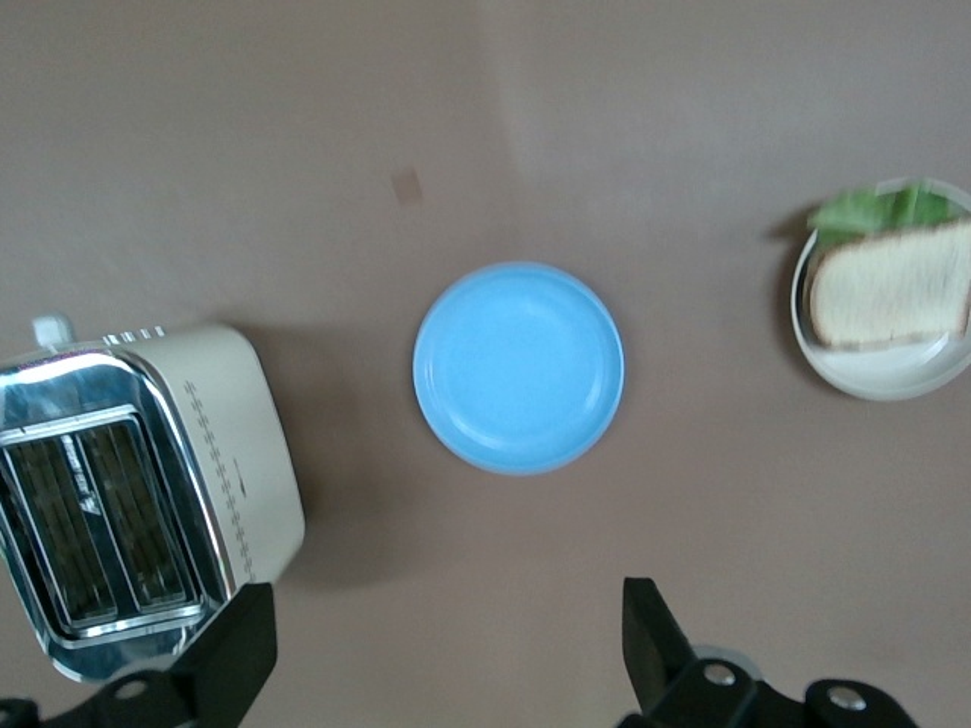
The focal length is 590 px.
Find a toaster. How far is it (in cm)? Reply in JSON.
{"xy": [149, 499], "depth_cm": 42.9}
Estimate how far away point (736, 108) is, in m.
0.538
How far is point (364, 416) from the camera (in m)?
0.587
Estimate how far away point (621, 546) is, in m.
0.610
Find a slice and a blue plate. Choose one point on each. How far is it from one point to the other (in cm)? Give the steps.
Slice: at (888, 288), depth ≈ 54.6 cm
Blue plate: at (518, 372), depth ≈ 57.2 cm
Gap across the image ≈ 35.5 cm
Depth gap = 57.2 − 54.6 = 2.6 cm
Total distance = √(gap across the image² + depth gap²) = √(35.5² + 2.6²) = 35.6 cm
